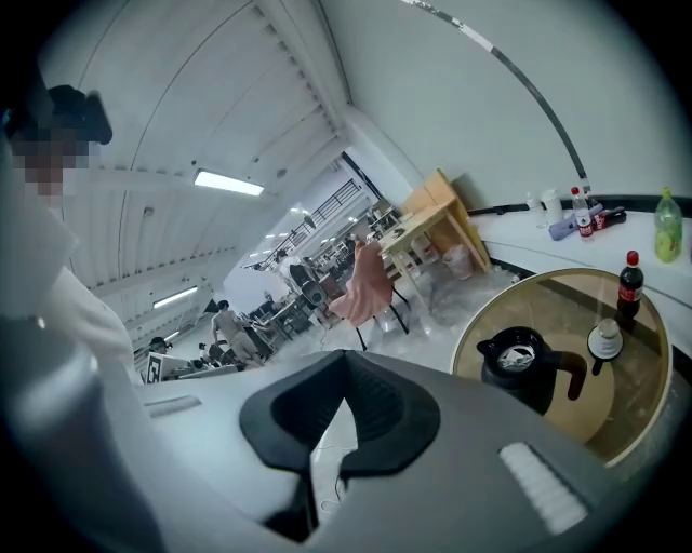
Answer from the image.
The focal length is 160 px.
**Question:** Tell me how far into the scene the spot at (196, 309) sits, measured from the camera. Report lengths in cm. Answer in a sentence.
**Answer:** The camera is separated from the spot at (196, 309) by 427.2 cm.

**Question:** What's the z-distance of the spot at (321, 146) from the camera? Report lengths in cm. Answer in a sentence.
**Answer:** The z-distance from the camera to the spot at (321, 146) is 286.0 cm.

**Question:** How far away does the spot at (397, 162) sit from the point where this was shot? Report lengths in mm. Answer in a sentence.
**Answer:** From where the picture was taken, the spot at (397, 162) is about 1879 mm away.

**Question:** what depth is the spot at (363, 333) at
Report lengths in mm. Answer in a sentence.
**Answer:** From where the picture was taken, the spot at (363, 333) is about 1950 mm away.

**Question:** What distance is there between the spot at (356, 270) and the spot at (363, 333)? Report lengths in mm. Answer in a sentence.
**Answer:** Measured point to point, the spot at (356, 270) and the spot at (363, 333) are 1002 mm apart.

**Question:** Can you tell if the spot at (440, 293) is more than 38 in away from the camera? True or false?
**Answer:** True.

